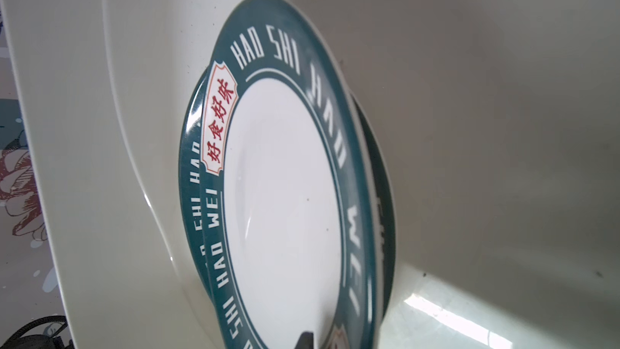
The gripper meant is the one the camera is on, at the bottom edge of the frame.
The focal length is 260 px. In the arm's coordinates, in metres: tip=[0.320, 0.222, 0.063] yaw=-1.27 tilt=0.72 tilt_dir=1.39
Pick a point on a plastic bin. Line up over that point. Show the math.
Plastic bin: pixel (88, 171)
Spot straight below the gripper: (331, 344)
Gap right in the picture ≈ -0.188 m
Gap up in the picture ≈ 0.054 m
Picture right, in the arm's axes = (cos(yaw), sin(yaw)) = (cos(-1.27), sin(-1.27)) = (0.296, -0.955)
Picture up, in the arm's axes = (-sin(yaw), cos(yaw)) = (0.955, 0.296)
Move = gap right × picture right + gap up × picture up = -0.188 × (0.296, -0.955) + 0.054 × (0.955, 0.296) = (-0.004, 0.196) m
New position = tip + move = (0.320, 0.222) + (-0.004, 0.196) = (0.316, 0.418) m
Length of the move = √((-0.004)² + 0.196²) = 0.196 m
Lined up already (within 0.02 m)? 0.196 ≥ 0.02, so no
